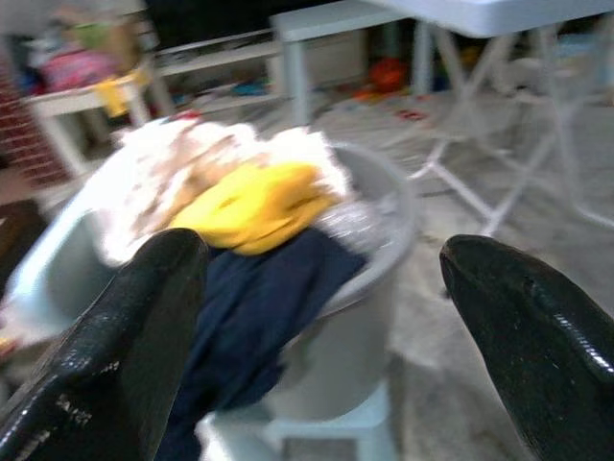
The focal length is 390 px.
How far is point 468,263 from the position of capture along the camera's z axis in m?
0.09

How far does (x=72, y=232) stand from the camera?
41.8cm

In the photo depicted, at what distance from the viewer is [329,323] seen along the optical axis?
14.80 inches

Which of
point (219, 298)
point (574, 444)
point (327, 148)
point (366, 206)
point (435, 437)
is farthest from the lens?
point (435, 437)

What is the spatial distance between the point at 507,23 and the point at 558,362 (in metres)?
0.55

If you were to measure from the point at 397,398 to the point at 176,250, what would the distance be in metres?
0.91

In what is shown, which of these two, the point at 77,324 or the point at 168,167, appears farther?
the point at 168,167

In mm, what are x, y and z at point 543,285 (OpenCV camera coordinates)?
(41, 10, 69)

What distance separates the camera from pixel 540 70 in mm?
810

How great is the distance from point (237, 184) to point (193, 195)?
9.8cm

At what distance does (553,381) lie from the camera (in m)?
0.07

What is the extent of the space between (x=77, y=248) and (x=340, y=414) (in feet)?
1.30

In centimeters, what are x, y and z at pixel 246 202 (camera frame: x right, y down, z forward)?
(-6.4, -2.8, 38.1)

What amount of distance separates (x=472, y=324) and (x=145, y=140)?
0.46 m

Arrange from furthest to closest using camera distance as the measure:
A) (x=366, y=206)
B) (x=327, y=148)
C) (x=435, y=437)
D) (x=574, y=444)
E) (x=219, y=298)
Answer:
(x=435, y=437), (x=327, y=148), (x=366, y=206), (x=219, y=298), (x=574, y=444)

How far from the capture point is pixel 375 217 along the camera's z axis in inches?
16.14

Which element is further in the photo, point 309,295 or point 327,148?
point 327,148

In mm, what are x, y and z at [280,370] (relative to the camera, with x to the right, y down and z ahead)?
(-25, 114, 320)

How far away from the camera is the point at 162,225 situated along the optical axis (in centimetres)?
43.5

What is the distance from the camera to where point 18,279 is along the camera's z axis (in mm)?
360

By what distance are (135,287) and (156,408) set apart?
2.3 centimetres

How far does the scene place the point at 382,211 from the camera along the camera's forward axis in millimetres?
488

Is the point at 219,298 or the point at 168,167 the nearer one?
the point at 219,298
